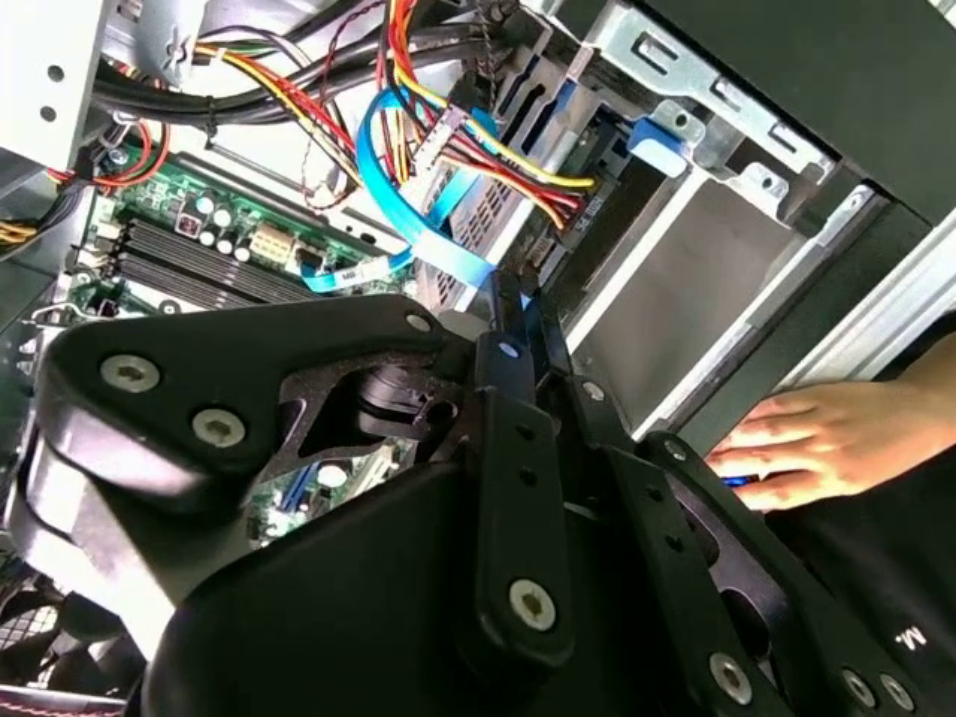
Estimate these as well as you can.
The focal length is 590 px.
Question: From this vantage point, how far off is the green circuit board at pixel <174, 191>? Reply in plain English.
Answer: I'd say 11.6 inches.

